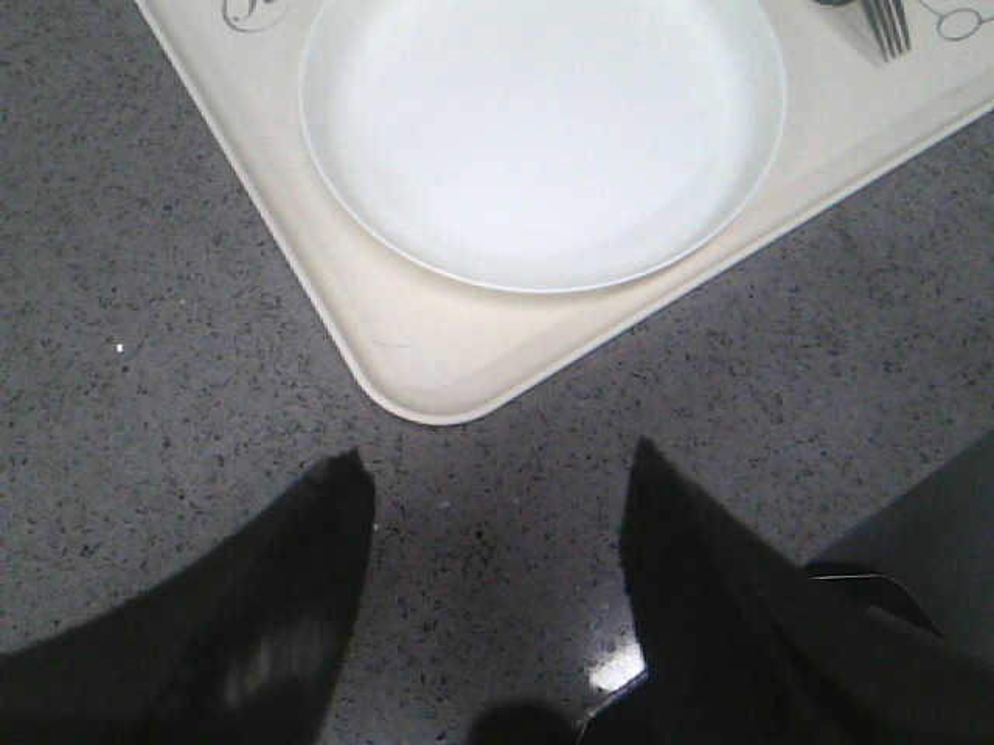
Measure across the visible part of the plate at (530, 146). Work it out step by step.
True size ≈ 17.6 cm
Edge pixels: (309, 146), (777, 146)
Size in the image = 777 − 309 = 468 px
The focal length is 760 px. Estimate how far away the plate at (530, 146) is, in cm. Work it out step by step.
Depth = focal length × true size ÷ size in the image = 760 × 17.6 ÷ 468 = 28.6 cm
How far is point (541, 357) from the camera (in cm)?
27.2
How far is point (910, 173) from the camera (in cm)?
29.7
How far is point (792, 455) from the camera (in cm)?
25.9
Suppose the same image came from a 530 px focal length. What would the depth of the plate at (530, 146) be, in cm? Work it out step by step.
Depth = focal length × true size ÷ size in the image = 530 × 17.6 ÷ 468 = 19.9 cm
